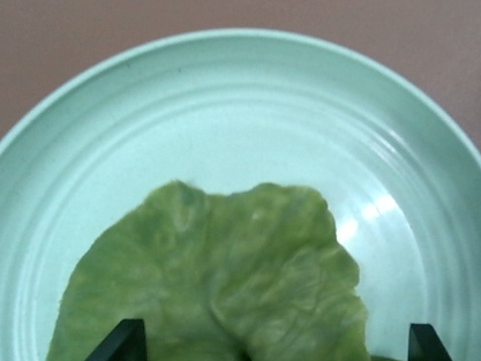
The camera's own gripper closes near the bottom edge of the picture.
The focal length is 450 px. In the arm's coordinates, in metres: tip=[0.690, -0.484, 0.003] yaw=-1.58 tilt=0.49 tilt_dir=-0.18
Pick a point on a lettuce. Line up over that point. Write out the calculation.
Lettuce: at (220, 332)
Going straight down, the gripper lands at: (277, 344)
Error right in the image ≈ -0.020 m
Error up in the image ≈ 0.004 m
Image right, in the arm's axes = (cos(yaw), sin(yaw)) = (cos(-1.58), sin(-1.58)) = (-0.009, -1.000)
Image up, in the arm's axes = (-sin(yaw), cos(yaw)) = (1.000, -0.009)
Move = error right * image right + error up * image up = -0.020 * (-0.009, -1.000) + 0.004 * (1.000, -0.009) = (0.004, 0.020) m
New position = tip + move = (0.690, -0.484) + (0.004, 0.020) = (0.694, -0.464) m
Distance to move = sqrt(0.004^2 + 0.020^2) = 0.02040 m
Lined up to begin with (within 0.02 m)? 0.02040 >= 0.02, so no
